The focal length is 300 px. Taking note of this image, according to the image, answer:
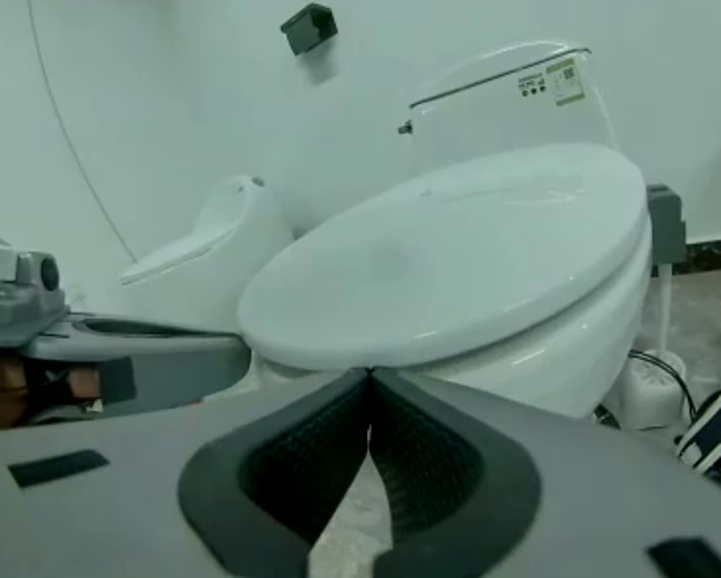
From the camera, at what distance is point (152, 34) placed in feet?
3.852

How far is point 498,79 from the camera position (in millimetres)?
416

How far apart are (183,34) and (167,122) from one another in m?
0.569

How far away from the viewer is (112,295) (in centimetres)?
128.0

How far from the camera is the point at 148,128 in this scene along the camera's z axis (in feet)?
4.271

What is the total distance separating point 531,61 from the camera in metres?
0.366

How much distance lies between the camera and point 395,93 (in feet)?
2.646

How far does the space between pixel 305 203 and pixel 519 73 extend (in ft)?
3.401

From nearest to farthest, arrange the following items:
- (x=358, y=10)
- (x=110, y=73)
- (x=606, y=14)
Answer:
(x=606, y=14) → (x=358, y=10) → (x=110, y=73)

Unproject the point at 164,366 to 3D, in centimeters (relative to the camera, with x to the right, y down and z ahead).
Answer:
(-8.5, 3.7, 12.0)

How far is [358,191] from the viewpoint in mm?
1086

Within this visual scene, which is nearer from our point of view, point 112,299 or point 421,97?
point 421,97

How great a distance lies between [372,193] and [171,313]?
2.586ft

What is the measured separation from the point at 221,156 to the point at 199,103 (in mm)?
367

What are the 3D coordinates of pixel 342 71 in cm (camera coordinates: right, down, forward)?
(-7.0, -75.9, 86.1)

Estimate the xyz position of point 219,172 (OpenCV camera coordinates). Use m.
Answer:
(-0.844, -0.651, 1.551)

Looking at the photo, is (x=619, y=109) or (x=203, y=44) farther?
(x=203, y=44)

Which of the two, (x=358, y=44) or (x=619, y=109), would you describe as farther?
(x=358, y=44)

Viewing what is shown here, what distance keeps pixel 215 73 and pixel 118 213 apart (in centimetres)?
89.8

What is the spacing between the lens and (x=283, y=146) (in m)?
1.185

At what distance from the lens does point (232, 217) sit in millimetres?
1085

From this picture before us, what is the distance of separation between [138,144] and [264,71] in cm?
86.3

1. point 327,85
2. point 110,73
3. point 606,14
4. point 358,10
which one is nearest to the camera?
point 606,14
